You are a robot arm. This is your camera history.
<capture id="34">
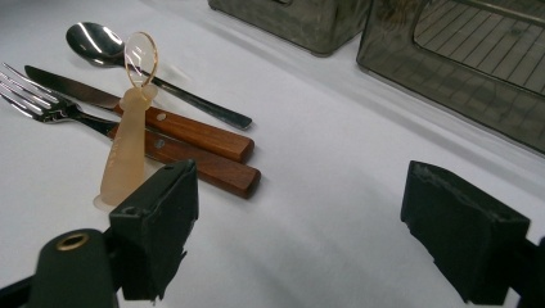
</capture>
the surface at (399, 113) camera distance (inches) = 7.1
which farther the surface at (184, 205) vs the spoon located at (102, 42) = spoon located at (102, 42)
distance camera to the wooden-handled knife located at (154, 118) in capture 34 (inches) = 6.7
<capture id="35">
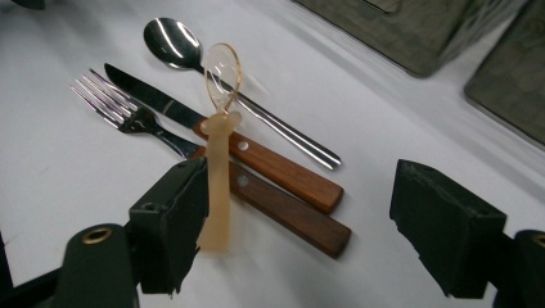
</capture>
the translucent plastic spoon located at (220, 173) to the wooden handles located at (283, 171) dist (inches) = 1.3
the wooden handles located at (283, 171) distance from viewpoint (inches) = 6.0
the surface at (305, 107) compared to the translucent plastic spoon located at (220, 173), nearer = translucent plastic spoon located at (220, 173)
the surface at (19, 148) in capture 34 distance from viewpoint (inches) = 6.8
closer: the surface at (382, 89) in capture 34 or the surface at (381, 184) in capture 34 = surface at (381, 184) in capture 34
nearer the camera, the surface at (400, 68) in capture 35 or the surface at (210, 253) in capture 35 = surface at (210, 253) in capture 35
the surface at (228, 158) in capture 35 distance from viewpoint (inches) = 5.9
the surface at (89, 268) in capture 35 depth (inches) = 2.1
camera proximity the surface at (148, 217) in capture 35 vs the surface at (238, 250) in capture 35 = surface at (148, 217) in capture 35
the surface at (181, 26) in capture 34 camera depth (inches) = 10.3
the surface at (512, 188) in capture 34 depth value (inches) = 5.7
